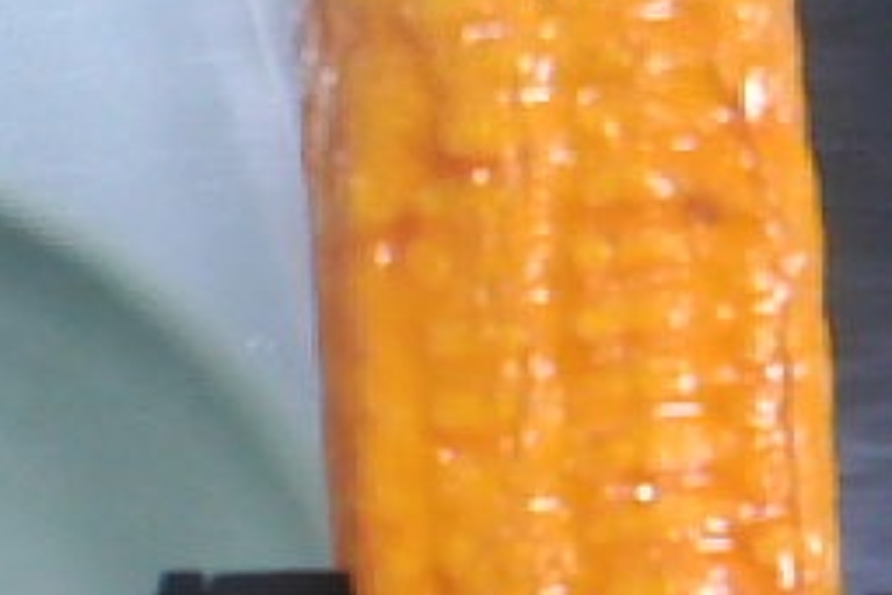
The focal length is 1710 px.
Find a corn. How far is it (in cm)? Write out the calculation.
Pixel: (554, 138)
Opposite edges: (325, 417), (828, 380)
Apparent span = √((828 − 325)² + (417 − 380)²) = 504 px
True span ≈ 3.1 cm
Depth = focal length × true span / apparent span = 1710 × 3.1 / 504 = 10.5 cm
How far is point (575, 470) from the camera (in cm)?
9.8
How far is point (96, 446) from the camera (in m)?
0.217
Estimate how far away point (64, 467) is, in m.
0.218
